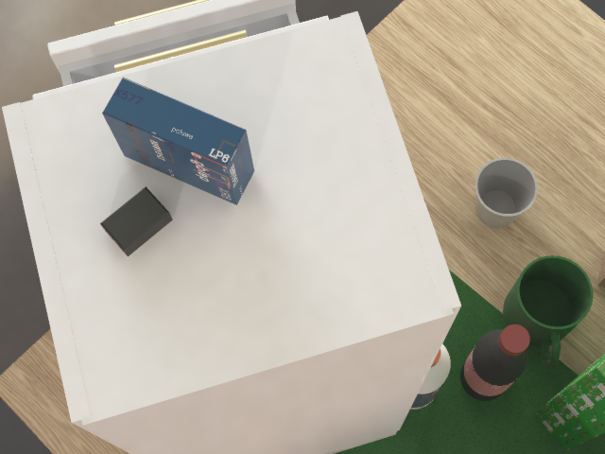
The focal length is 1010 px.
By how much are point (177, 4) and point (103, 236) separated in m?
0.62

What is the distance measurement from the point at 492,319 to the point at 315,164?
677 millimetres

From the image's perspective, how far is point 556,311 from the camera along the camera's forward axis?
1.28 meters

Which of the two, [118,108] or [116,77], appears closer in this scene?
[118,108]

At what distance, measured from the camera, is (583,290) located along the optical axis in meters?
1.21

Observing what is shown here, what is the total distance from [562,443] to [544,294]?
188mm

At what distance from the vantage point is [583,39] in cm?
140.5

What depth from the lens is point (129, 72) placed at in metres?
0.71

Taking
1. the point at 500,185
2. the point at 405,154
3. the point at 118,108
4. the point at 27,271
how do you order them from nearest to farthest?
the point at 118,108
the point at 405,154
the point at 500,185
the point at 27,271

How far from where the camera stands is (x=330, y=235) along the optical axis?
65.4 centimetres

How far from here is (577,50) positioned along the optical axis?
4.594ft

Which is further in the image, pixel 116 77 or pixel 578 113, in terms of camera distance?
pixel 578 113

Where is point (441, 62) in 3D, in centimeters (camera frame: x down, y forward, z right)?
(-22.7, 140.0, 19.3)

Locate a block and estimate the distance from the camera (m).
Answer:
(136, 221), 0.643 m

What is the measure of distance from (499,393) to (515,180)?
276 millimetres

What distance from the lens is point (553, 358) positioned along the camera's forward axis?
118.7 cm

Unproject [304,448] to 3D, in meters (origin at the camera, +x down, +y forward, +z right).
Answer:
(0.239, 1.095, 0.003)

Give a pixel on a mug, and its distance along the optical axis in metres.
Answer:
(549, 303), 1.285 metres

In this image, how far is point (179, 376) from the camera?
628 millimetres
